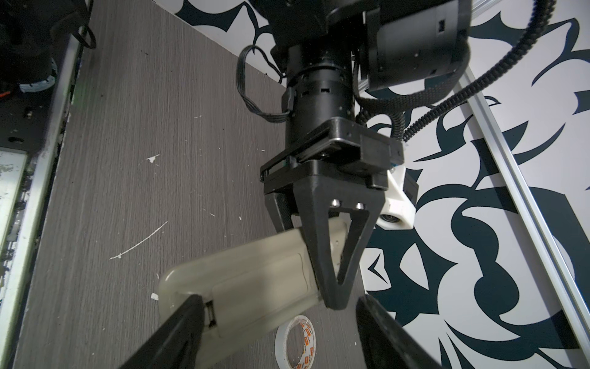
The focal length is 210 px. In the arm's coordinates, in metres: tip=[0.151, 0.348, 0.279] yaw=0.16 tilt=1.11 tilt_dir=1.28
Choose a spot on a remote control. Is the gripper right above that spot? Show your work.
Remote control: at (243, 280)
Spot straight below the gripper: (250, 304)
Offset right in the image ~ -0.005 m
Offset up in the image ~ 0.010 m
Image right, in the arm's axes = (cos(yaw), sin(yaw)) = (cos(0.16), sin(0.16)) = (0.987, 0.159)
Image up, in the arm's axes = (-sin(yaw), cos(yaw)) = (-0.159, 0.987)
Move = offset right * image right + offset up * image up = -0.005 * (0.987, 0.159) + 0.010 * (-0.159, 0.987) = (-0.007, 0.009) m
Goal = tip + move = (0.151, 0.348) + (-0.007, 0.009) = (0.144, 0.357) m
Length of the move = sqrt((-0.007)**2 + 0.009**2) = 0.011 m
Lined up (within 0.02 m)? 0.011 < 0.02, so yes
